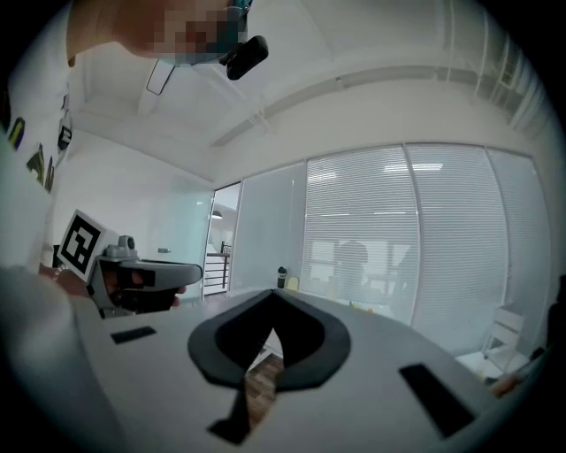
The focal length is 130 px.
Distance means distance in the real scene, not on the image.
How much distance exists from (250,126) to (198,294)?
3.391 m

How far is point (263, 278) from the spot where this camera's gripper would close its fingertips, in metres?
1.530

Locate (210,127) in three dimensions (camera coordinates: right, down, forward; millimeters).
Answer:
(-1407, -1890, 2110)

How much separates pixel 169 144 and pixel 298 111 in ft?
8.136

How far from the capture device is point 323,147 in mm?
1425

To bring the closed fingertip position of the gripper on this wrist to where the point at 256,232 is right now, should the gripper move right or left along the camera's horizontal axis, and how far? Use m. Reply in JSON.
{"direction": "left", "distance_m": 0.313}

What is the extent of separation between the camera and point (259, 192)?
1.819 m

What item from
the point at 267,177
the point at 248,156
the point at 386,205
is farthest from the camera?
the point at 248,156

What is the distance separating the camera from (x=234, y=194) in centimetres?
225.2

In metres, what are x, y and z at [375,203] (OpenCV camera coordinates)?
(0.846, -0.182, 1.061)

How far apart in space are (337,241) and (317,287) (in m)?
0.484

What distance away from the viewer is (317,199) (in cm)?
137.9

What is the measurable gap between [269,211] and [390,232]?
1.314 m

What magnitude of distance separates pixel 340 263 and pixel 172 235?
2488mm

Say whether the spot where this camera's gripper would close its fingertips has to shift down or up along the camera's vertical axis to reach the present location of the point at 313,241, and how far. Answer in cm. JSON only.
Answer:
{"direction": "down", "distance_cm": 12.6}

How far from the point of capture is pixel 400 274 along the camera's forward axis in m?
0.839

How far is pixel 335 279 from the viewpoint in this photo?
3.679ft

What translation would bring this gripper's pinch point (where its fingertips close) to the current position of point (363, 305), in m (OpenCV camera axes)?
(0.699, 0.643, 0.829)

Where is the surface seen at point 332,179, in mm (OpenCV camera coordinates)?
(542, -476, 1328)

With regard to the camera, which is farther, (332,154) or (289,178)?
(289,178)

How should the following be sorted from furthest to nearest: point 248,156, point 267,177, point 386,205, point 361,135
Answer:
point 248,156, point 267,177, point 361,135, point 386,205

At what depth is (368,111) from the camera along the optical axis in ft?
3.878

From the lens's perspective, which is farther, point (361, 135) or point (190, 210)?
point (190, 210)

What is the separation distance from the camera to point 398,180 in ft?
3.176

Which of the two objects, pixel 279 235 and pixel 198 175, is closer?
pixel 279 235

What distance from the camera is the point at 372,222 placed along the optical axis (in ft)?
3.441

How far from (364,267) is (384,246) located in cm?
24.4
